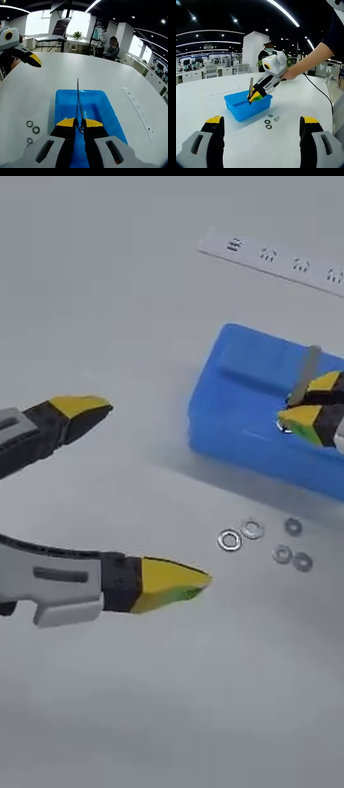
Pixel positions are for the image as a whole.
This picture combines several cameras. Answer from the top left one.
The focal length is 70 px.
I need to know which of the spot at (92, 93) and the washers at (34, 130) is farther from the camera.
the spot at (92, 93)

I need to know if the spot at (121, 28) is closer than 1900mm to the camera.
nope

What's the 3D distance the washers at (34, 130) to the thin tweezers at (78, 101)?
about 131mm

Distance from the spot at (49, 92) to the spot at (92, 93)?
about 131mm

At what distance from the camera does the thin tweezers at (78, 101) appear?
about 187mm

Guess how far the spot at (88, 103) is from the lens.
about 203mm

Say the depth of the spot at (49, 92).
about 210mm

